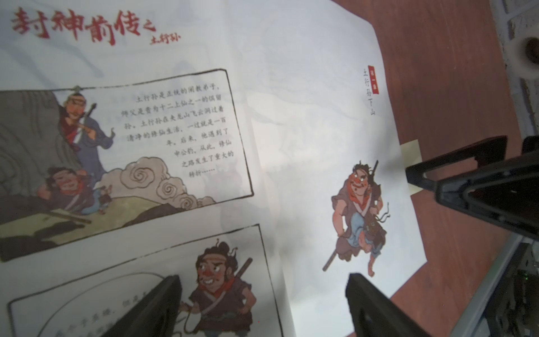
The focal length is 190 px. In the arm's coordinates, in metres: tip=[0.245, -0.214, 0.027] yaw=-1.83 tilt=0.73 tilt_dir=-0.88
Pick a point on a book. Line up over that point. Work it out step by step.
Book: at (201, 156)
Spot straight below the gripper: (251, 264)
Offset right in the picture: about -0.030 m
Offset up in the picture: about 0.059 m
Picture right, in the arm's axes = (cos(yaw), sin(yaw)) = (cos(-1.83), sin(-1.83)) = (-0.256, -0.967)
Picture up, in the arm's axes = (-sin(yaw), cos(yaw)) = (0.967, -0.256)
Move = offset right * picture right + offset up * picture up = -0.030 * (-0.256, -0.967) + 0.059 * (0.967, -0.256) = (0.065, 0.014) m
Goal = tip + move = (0.245, -0.214) + (0.065, 0.014) = (0.310, -0.200) m
Distance to move = sqrt(0.065^2 + 0.014^2) = 0.066 m
Lined up to begin with (within 0.02 m)? 0.066 >= 0.02, so no
